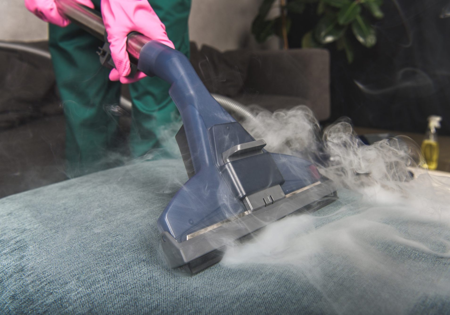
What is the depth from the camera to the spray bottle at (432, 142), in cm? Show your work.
Opposite edges: (433, 115), (428, 169)
Real span parallel to the image plane: about 25.7 cm
Span in the image = sqrt((433 - 428)^2 + (169 - 115)^2) = 54 px
Focal length: about 300 px
Depth = focal length * real span / span in the image = 300 * 25.7 / 54 = 142.8 cm
